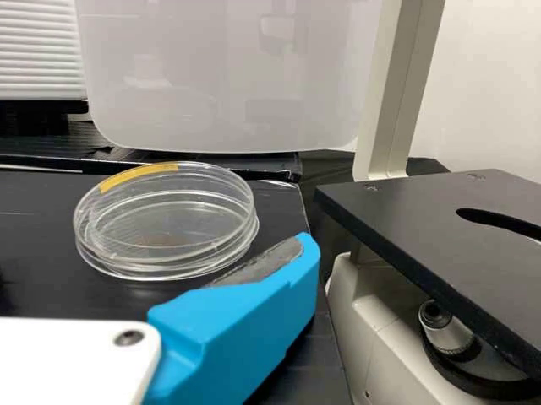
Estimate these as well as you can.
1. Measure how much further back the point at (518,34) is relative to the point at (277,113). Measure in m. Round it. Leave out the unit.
0.40
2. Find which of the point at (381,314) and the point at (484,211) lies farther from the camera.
point at (381,314)
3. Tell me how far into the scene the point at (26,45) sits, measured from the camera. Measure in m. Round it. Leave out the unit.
0.40
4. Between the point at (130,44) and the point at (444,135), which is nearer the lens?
point at (130,44)
